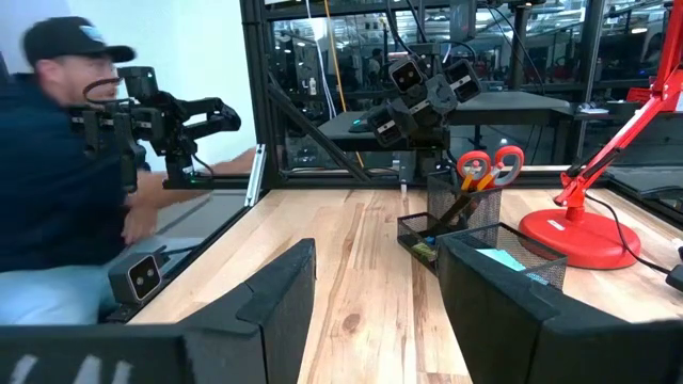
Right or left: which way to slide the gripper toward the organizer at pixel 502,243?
Easy: right.
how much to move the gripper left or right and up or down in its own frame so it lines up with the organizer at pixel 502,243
Move the gripper 0.204 m right and 0.179 m down.
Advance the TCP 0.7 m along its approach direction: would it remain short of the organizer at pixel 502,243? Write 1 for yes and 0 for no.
0
